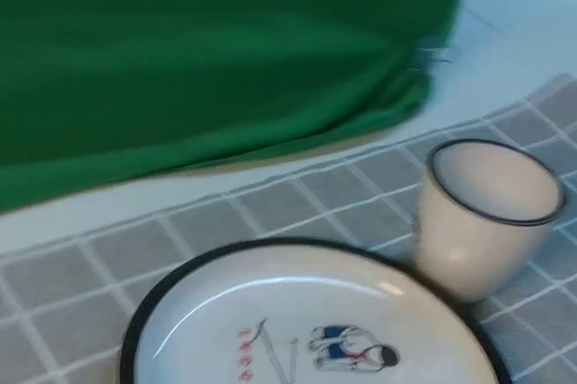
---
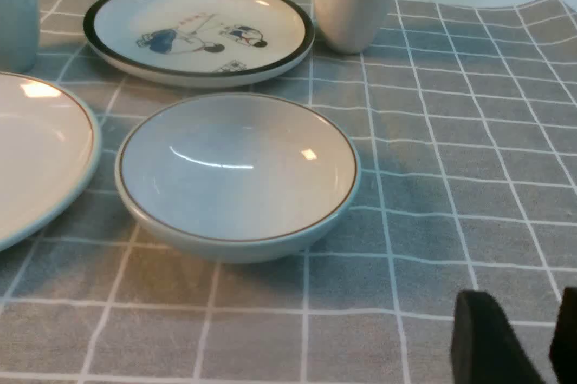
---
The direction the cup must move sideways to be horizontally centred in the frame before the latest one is left.
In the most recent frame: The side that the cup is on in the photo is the left.
